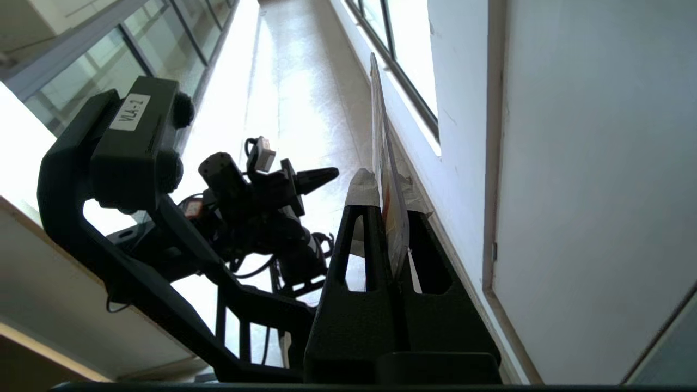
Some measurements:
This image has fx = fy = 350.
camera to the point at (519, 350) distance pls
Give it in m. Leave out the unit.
1.185
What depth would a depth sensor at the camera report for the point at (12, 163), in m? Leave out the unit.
0.936
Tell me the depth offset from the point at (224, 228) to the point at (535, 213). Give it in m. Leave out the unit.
0.230
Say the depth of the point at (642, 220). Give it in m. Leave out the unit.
0.500
